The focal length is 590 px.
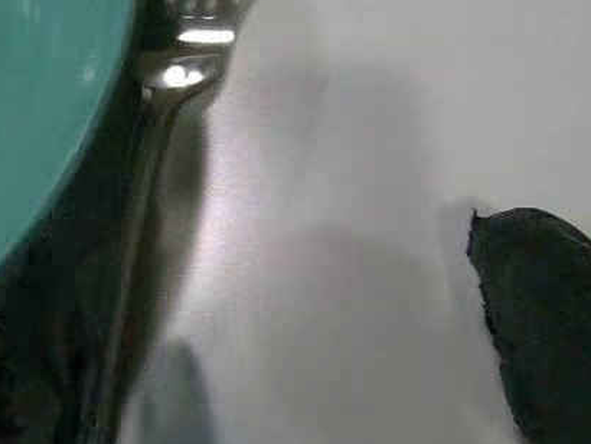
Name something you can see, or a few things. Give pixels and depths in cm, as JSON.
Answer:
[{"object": "fork", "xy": [176, 67], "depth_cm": 12.7}]

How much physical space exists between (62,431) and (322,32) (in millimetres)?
100

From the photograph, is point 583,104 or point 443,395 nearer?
point 443,395

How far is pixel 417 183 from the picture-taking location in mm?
118

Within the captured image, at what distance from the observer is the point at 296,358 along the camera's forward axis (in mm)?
105

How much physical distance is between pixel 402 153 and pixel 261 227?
0.108ft

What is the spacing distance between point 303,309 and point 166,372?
27 millimetres

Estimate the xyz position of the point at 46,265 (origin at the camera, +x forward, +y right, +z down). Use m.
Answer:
(0.072, -0.031, 0.006)

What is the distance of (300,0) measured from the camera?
0.139 m

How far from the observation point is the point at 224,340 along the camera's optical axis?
0.352 ft

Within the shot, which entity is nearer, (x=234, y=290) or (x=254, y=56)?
(x=234, y=290)

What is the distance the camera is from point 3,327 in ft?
0.210

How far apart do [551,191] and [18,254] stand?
0.096m

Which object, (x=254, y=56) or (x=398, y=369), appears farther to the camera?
(x=254, y=56)

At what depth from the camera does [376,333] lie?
106 mm

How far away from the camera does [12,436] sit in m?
0.065

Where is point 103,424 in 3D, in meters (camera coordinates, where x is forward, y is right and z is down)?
(0.102, -0.034, 0.036)

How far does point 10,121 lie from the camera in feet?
0.366
